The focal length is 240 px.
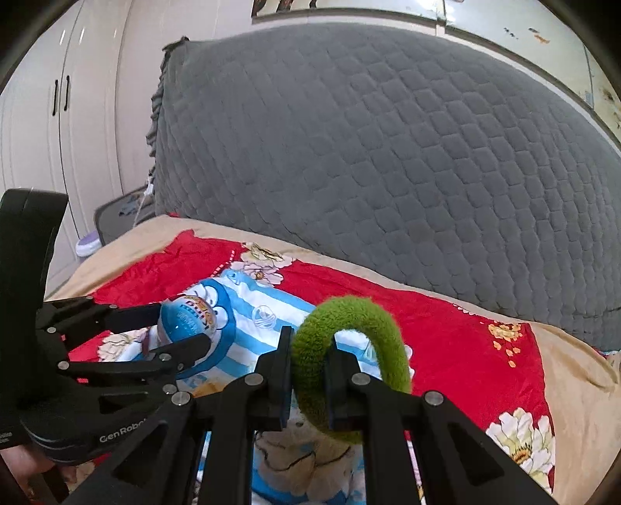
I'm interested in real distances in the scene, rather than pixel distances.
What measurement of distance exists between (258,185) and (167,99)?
0.459 m

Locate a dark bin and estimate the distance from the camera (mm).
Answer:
[117, 218], 716 mm

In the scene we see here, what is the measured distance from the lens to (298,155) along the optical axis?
46.5 centimetres

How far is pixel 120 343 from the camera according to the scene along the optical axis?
0.844 ft

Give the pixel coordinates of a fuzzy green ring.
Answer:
(349,350)

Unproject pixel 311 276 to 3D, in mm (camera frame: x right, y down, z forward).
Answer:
(5, 9, 435)

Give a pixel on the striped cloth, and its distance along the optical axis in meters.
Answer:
(264,319), 0.315 meters

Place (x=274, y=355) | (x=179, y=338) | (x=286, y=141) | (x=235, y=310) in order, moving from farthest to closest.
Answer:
(x=286, y=141) → (x=235, y=310) → (x=179, y=338) → (x=274, y=355)

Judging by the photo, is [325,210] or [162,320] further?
[325,210]

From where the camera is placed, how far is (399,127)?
373 millimetres

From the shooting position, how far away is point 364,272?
48.7cm

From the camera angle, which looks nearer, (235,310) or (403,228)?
(235,310)

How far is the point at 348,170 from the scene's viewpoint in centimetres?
44.4

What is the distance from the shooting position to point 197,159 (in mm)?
540

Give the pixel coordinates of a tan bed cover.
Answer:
(582,389)

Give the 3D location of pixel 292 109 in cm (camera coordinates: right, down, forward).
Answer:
(-3.4, -34.5, 42.4)

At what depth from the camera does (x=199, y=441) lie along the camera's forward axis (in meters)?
0.058

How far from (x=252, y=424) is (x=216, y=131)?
623mm

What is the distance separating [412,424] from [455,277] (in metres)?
0.479

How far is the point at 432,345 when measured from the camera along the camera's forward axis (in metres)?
0.305

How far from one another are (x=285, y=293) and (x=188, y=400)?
26.8 cm

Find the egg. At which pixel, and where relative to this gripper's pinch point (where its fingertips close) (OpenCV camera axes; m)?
[186,319], offset (-0.087, -0.003, 0.021)
